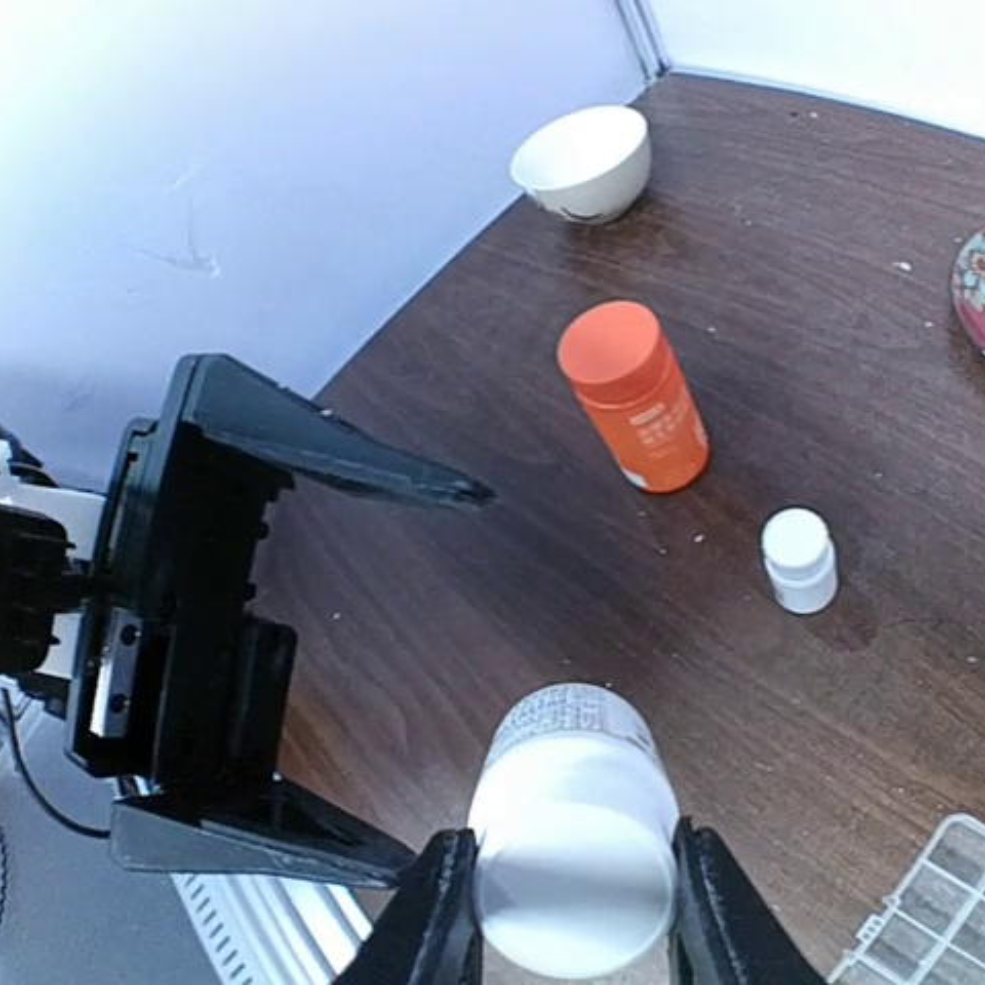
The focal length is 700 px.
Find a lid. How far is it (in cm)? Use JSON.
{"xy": [616, 347], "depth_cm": 32.5}
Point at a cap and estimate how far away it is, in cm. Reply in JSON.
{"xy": [797, 548], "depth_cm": 29.3}
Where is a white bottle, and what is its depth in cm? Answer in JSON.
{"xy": [575, 805], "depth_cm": 8.2}
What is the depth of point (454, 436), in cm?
49.2
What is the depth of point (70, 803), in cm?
46.0
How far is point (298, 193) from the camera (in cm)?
54.3
